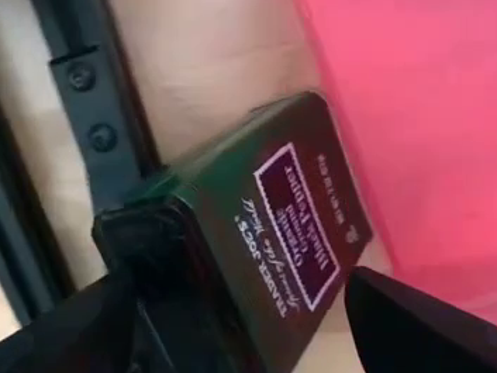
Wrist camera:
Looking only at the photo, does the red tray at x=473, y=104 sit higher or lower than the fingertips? higher
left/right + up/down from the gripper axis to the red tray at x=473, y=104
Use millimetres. 85 to the right, then 35 up
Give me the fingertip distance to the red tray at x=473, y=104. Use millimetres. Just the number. 111
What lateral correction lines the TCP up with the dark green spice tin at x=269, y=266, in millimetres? 8 to the right
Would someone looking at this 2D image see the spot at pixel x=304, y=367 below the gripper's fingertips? yes
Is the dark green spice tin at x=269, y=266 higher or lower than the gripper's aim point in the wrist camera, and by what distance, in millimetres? 4 up
